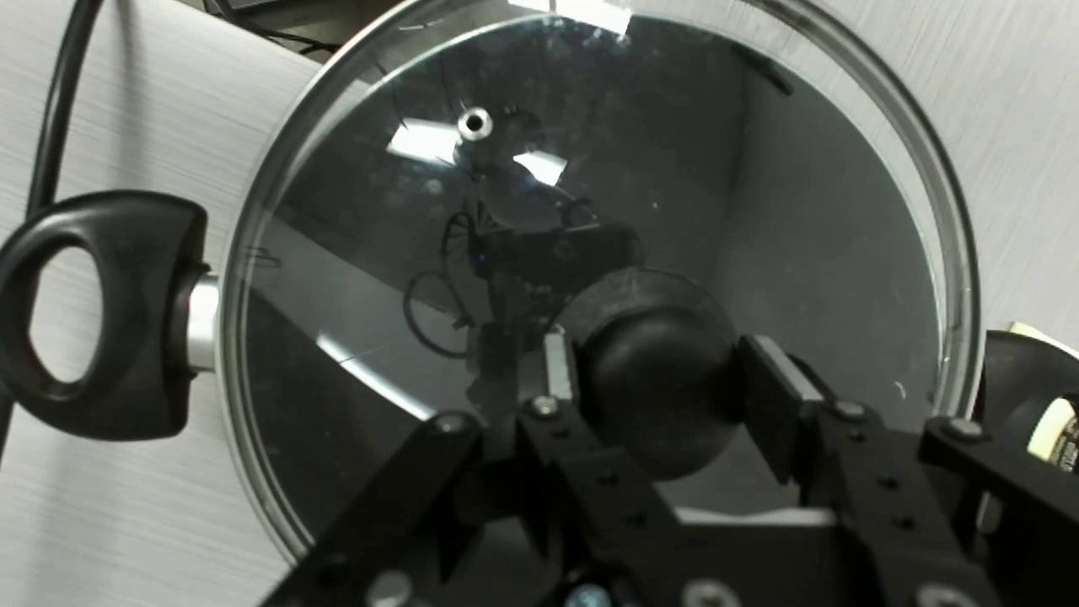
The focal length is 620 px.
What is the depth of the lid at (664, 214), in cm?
21.2
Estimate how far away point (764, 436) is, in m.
0.15
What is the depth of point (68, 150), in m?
0.28
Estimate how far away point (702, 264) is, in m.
0.22
